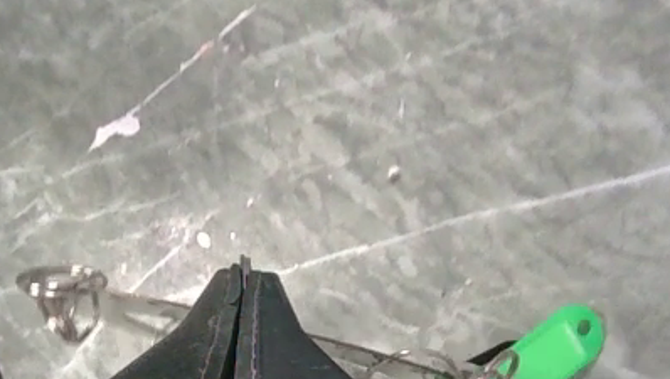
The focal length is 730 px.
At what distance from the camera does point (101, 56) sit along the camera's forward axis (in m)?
0.393

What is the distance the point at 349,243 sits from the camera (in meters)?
0.317

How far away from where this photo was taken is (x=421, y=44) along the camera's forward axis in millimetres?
328

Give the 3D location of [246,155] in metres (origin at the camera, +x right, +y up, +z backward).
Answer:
(-0.043, 0.016, -0.345)

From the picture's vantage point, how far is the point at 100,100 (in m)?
0.385

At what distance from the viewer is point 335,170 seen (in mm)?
327

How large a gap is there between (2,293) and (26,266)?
0.066 ft

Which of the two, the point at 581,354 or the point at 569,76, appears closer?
the point at 581,354

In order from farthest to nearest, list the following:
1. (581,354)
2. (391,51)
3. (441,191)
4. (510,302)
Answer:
1. (391,51)
2. (441,191)
3. (510,302)
4. (581,354)

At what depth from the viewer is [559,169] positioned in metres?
0.295

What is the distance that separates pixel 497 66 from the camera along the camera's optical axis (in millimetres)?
313

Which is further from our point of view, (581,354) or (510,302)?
(510,302)

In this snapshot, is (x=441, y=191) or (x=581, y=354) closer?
(x=581, y=354)

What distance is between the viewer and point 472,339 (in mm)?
290

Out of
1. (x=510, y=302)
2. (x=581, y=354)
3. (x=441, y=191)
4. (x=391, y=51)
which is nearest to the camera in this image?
(x=581, y=354)

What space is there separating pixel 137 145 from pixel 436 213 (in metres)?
0.160

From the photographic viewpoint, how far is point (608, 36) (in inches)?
11.85

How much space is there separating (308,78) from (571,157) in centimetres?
12.3

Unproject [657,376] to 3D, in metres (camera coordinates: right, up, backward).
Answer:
(0.113, -0.066, -0.266)

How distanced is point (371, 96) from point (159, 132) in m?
0.112

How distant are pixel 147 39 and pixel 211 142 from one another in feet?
0.247

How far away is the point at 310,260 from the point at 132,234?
9.7 centimetres

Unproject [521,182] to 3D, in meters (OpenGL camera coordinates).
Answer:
(0.073, 0.003, -0.298)
